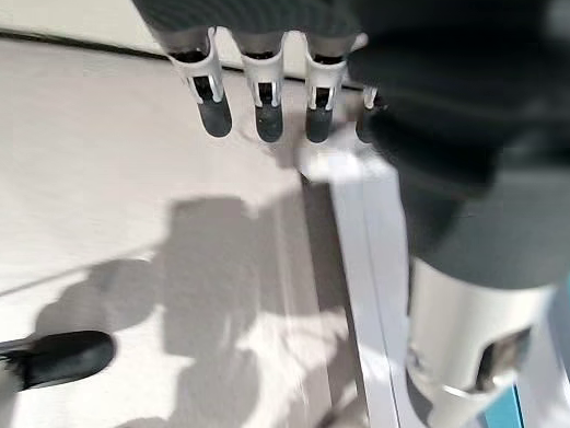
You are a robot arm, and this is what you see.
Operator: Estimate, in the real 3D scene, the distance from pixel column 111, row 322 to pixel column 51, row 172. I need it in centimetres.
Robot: 27.9 cm
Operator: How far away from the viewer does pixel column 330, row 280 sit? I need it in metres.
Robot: 0.811 m
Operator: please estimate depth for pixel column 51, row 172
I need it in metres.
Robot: 0.593 m
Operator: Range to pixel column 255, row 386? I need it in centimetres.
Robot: 69.2 cm
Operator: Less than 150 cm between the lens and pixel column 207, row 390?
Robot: yes
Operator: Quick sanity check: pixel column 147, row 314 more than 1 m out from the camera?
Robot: no
